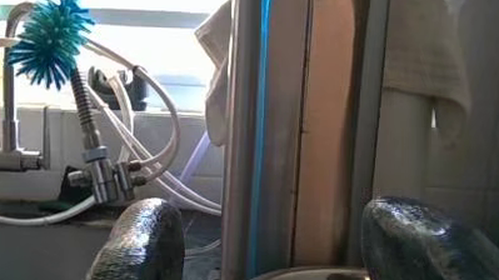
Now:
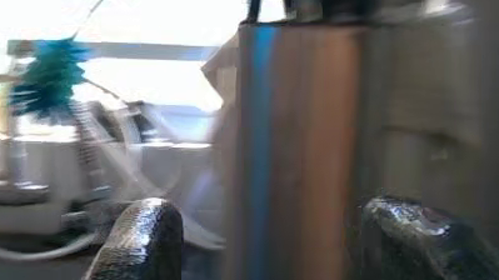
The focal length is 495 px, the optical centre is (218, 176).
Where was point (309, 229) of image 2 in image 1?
[310, 177]
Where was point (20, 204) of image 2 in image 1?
[16, 169]
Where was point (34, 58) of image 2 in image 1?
[31, 18]
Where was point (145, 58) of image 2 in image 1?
[142, 25]
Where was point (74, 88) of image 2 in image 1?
[73, 47]
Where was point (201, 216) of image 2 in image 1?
[199, 183]
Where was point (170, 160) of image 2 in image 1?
[165, 127]
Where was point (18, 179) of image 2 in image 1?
[13, 145]
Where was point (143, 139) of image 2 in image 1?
[137, 107]
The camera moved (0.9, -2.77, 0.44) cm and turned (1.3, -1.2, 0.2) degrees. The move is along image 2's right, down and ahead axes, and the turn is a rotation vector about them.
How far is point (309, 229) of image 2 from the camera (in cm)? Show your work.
In image 1: (310, 177)
Lens distortion: small
With the camera's turn undone = (310, 177) rotated by (-1.3, 1.2, -0.2) degrees = (321, 188)
Parallax in y = 188 - 229 = -41 px
Pixels from centre = 188 - 176 = 12 px
Depth = (focal length * move down - pixels from centre * move ahead) / parallax = (495 * (-2.77) - 12 * 0.44) / (-41) = (-1371.15 - 5.28) / (-41) = -1376.43 / (-41) = 33.6 cm
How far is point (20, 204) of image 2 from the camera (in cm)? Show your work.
In image 1: (16, 169)
Lens distortion: small
With the camera's turn undone = (16, 169) rotated by (-1.3, 1.2, -0.2) degrees = (28, 181)
Parallax in y = 181 - 204 = -23 px
Pixels from centre = 181 - 176 = 5 px
Depth = (focal length * move down - pixels from centre * move ahead) / parallax = (495 * (-2.77) - 5 * 0.44) / (-23) = (-1371.15 - 2.2) / (-23) = -1373.35 / (-23) = 59.7 cm
